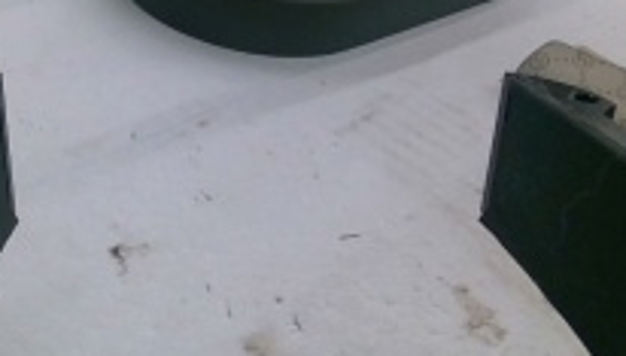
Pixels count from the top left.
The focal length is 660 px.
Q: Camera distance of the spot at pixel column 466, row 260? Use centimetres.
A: 24.8 cm, roughly.
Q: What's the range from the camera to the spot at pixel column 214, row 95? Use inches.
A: The spot at pixel column 214, row 95 sits about 11.0 in away.
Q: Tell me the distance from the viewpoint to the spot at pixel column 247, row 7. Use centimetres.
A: That's 29.4 cm.
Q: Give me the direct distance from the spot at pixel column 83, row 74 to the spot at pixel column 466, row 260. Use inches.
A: Straight line: 6.5 in.
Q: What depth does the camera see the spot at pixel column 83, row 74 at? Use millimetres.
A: I'd estimate 265 mm.
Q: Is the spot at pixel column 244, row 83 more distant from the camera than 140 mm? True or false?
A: true
